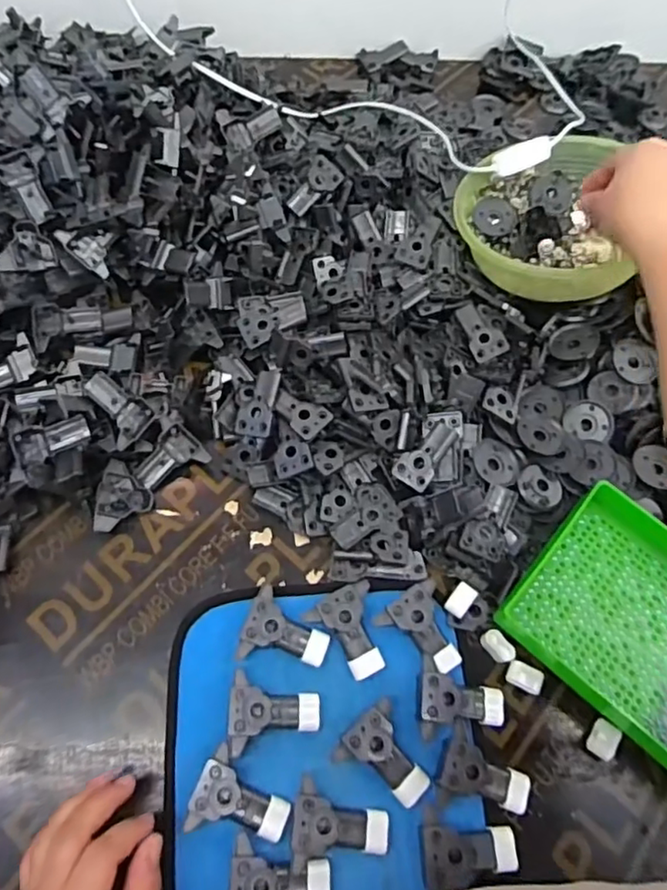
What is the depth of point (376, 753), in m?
0.42
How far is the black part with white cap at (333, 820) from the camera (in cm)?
41.3
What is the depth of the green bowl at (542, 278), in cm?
59.0
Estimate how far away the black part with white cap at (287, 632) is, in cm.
46.8
